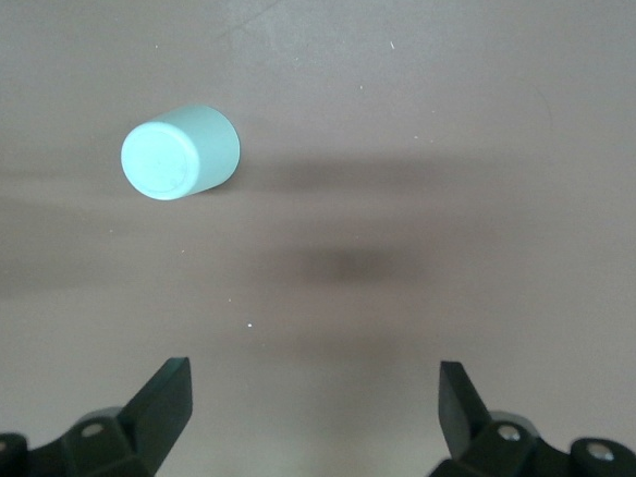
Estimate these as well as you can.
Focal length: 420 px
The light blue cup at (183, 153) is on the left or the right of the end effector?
left

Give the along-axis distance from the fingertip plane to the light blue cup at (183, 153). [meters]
approximately 0.143 m

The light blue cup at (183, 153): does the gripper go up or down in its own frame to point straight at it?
up

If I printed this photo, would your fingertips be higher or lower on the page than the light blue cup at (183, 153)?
lower

